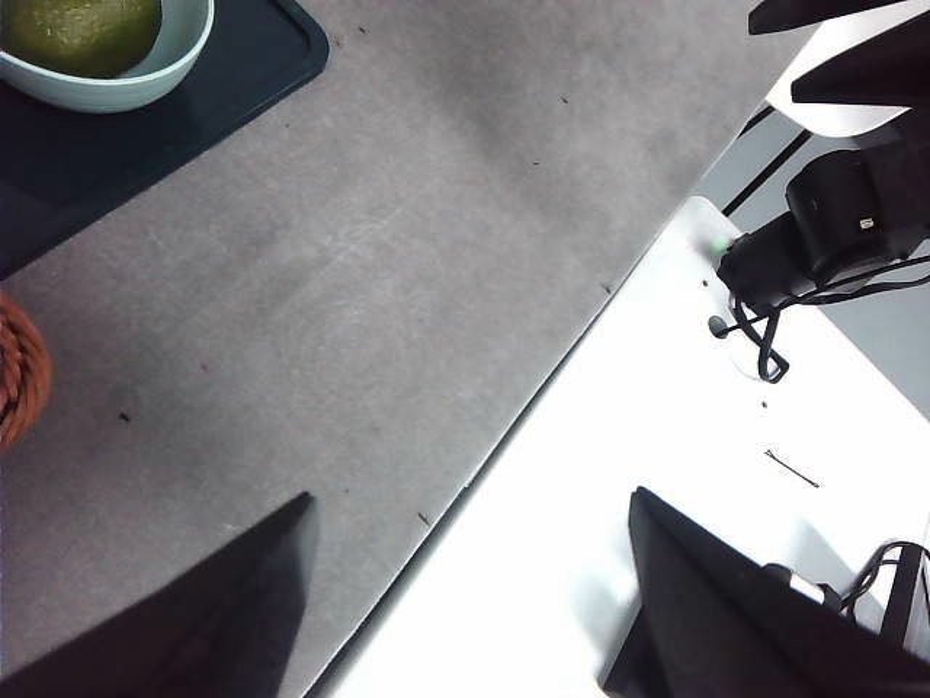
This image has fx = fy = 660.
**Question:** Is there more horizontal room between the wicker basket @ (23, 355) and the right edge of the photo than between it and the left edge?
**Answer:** yes

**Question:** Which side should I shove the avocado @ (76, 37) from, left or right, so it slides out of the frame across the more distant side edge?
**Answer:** left

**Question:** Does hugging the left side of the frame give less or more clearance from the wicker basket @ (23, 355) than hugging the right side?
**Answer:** less

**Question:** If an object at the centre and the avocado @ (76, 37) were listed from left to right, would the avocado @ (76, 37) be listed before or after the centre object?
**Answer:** before

